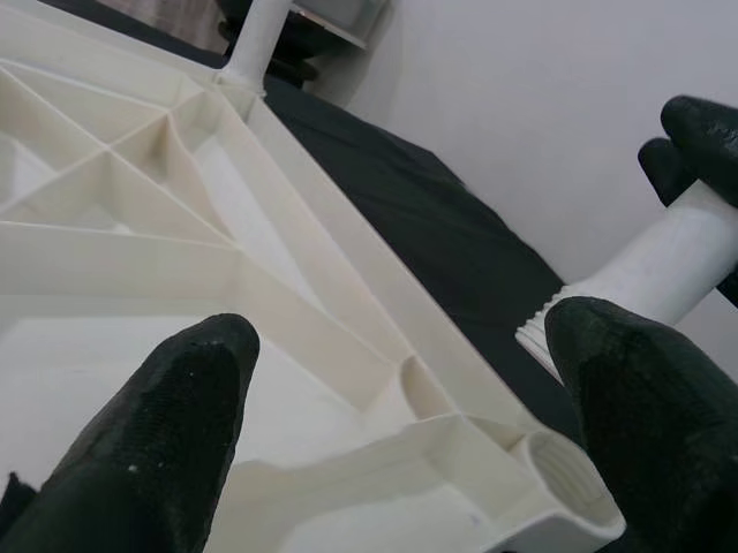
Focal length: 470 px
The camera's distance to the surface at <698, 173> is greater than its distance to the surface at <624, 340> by 0.123 m.
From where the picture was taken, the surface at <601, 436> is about 0.083 m away.
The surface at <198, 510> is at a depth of 0.068 m.
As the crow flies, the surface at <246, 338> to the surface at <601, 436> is 0.069 m.
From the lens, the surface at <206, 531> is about 0.073 m away.
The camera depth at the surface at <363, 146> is 0.791 m.
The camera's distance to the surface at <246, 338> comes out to 0.095 m.
